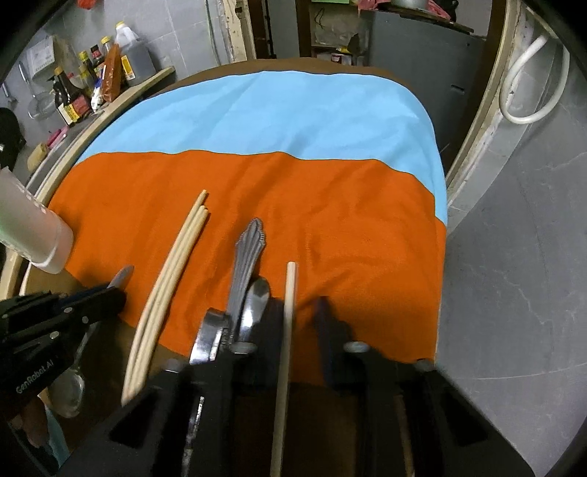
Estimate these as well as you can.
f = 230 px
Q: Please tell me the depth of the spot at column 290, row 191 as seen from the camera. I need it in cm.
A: Roughly 15.4 centimeters.
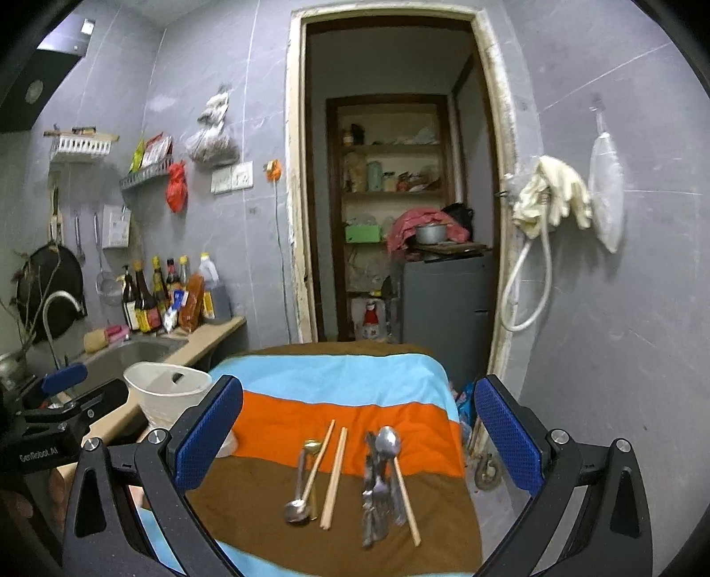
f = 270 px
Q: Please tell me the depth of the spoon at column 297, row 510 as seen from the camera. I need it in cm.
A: Roughly 25.2 centimeters.
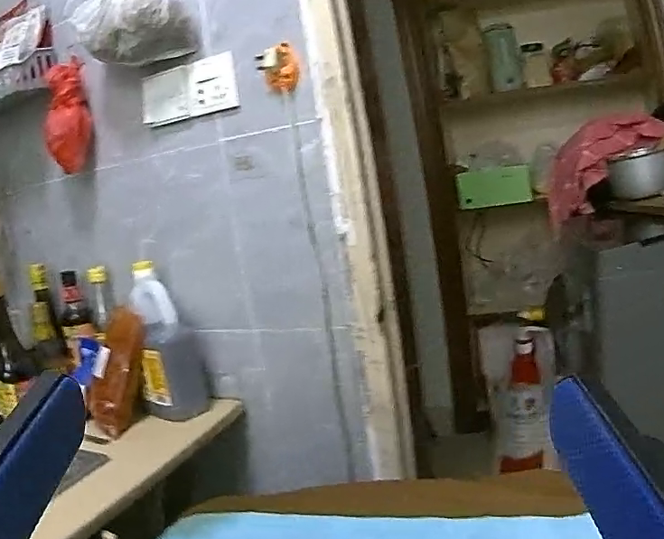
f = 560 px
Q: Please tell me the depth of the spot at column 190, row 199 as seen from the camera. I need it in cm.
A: Roughly 85.3 centimeters.
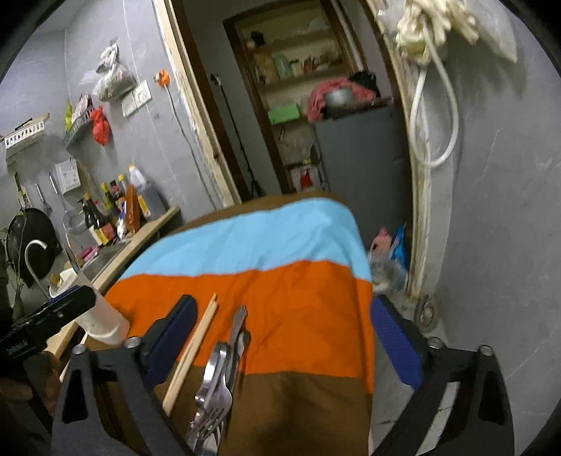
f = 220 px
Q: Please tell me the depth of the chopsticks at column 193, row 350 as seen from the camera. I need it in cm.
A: Roughly 21.2 centimeters.
